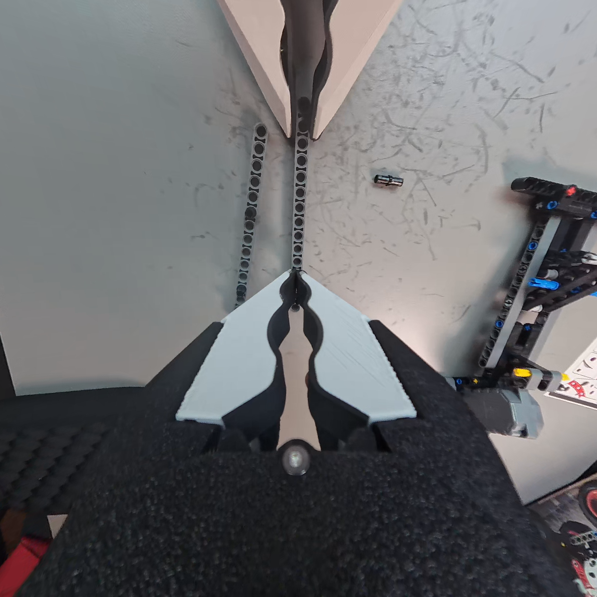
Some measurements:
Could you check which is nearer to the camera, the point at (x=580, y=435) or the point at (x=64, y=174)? the point at (x=64, y=174)
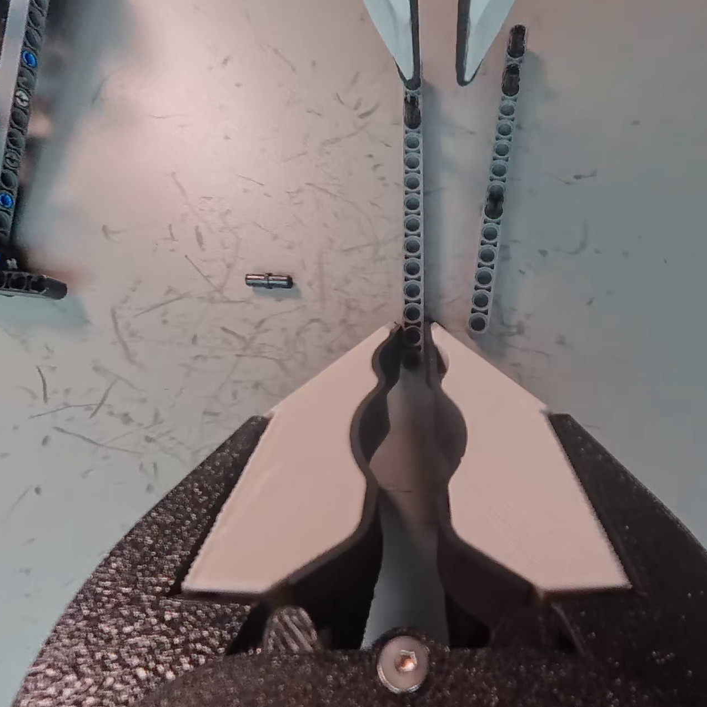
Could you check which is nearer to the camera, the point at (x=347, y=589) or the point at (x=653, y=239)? the point at (x=347, y=589)
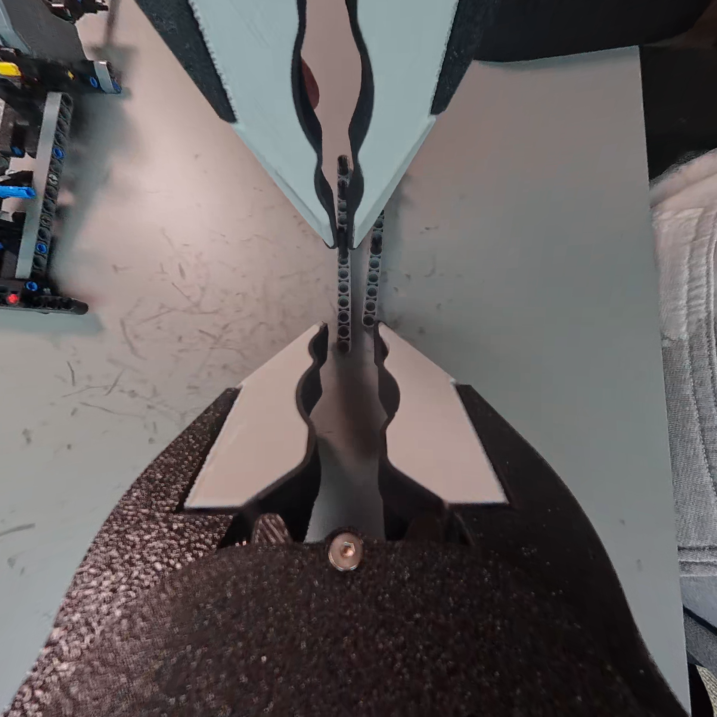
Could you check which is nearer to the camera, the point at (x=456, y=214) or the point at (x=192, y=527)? the point at (x=192, y=527)
